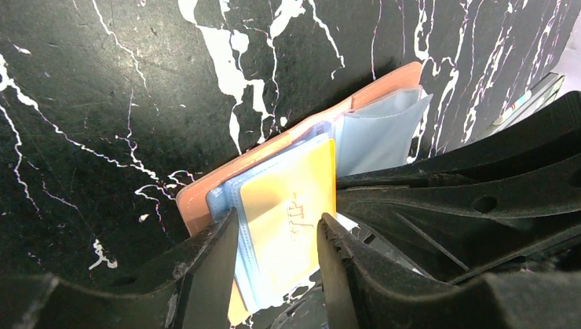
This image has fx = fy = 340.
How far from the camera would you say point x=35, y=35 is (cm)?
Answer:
8.2 cm
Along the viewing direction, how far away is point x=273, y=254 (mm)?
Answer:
173 mm
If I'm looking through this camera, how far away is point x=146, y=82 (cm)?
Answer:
10.6 cm
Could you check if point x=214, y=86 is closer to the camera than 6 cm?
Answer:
no
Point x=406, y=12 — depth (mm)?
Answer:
188 mm
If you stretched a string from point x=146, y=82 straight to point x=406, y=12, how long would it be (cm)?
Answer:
14.7 cm
